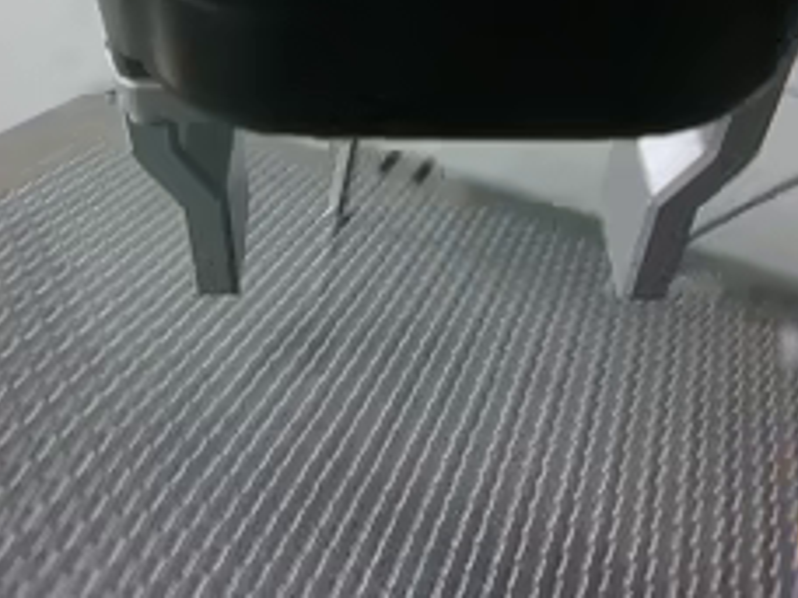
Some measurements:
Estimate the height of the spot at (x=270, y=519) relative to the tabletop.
0.0 centimetres
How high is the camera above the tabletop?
34.5 centimetres
